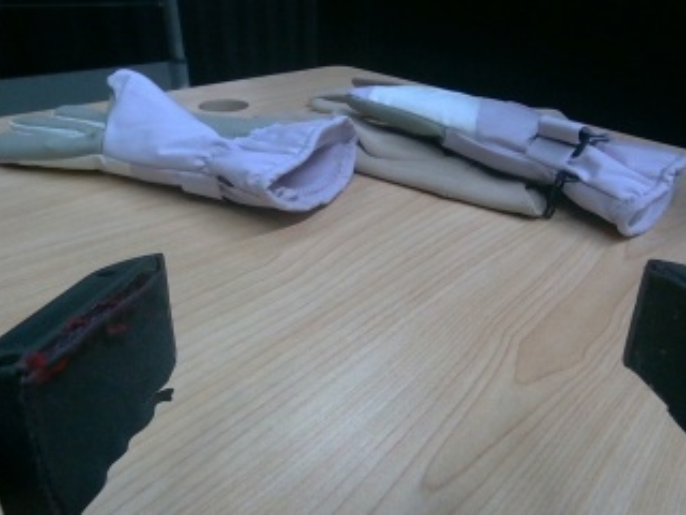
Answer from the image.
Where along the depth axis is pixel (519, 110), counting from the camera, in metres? Estimated at 0.31 metres.
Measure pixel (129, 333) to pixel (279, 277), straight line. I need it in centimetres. It comes to 15 centimetres.
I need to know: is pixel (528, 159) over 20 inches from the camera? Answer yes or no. No.
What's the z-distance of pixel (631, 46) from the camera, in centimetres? I'd estimate 48 centimetres.
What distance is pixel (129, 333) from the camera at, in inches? It's roughly 3 inches from the lens.
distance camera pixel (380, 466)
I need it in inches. 6 inches.
